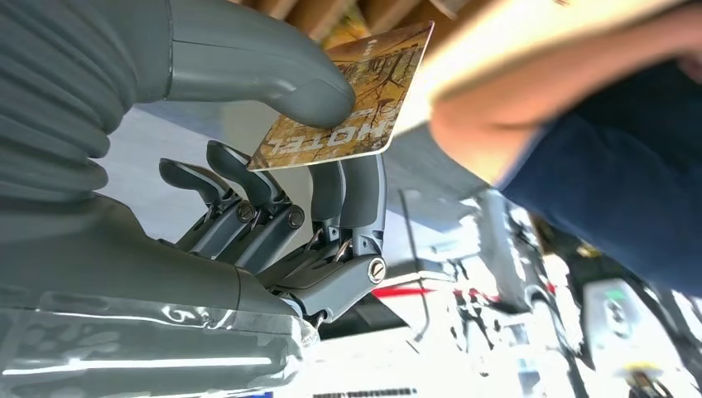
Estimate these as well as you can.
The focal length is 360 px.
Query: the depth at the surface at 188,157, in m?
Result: 1.568 m
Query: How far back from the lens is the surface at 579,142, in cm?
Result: 37.8 cm
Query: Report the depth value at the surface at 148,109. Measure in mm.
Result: 1277 mm
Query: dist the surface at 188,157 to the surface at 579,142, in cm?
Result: 153.4 cm
